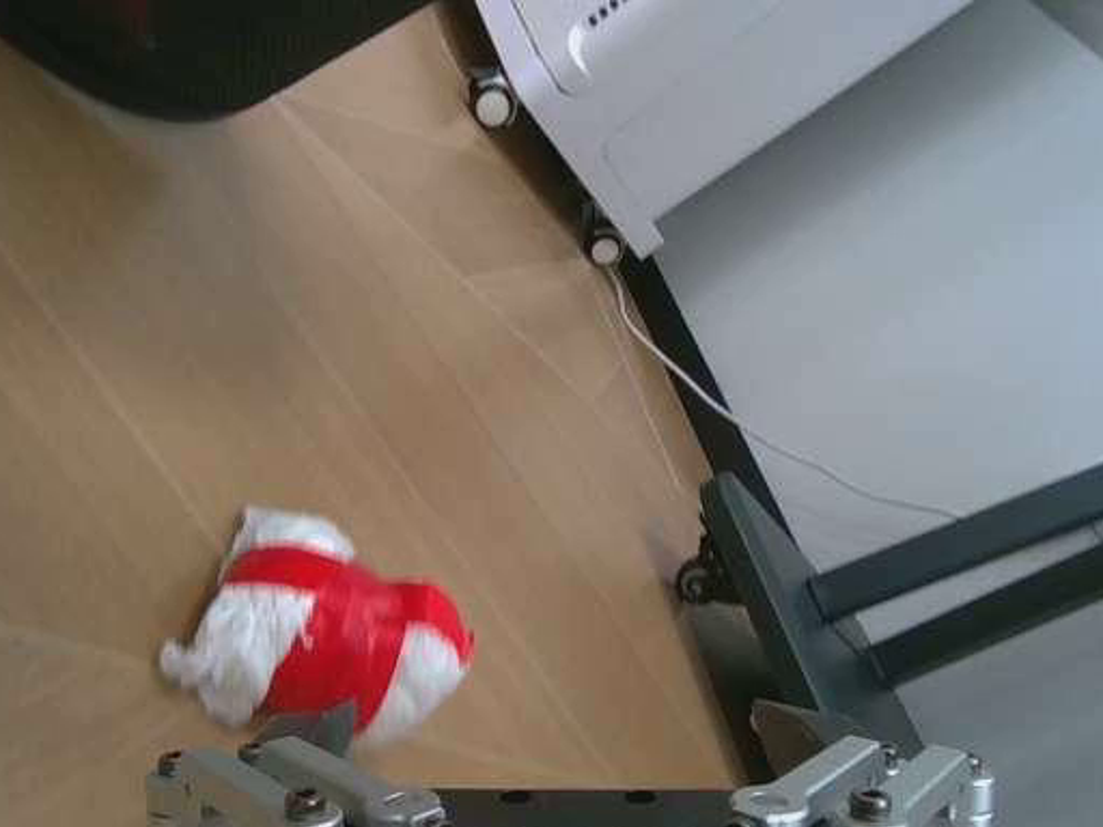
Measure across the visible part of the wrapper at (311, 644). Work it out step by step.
True span ≈ 7.8 cm
Edge pixels: (215, 587), (430, 714)
Span in pixels = √((430 - 215)² + (714 - 587)²) = 250 px
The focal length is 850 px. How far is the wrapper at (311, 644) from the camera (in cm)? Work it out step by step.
Depth = focal length · true span / span in pixels = 850 · 7.8 / 250 = 26.5 cm
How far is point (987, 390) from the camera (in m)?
1.028
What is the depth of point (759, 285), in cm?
127.3
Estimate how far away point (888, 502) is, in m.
1.043
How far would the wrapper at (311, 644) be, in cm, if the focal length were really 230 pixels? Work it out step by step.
Depth = focal length · true span / span in pixels = 230 · 7.8 / 250 = 7.2 cm
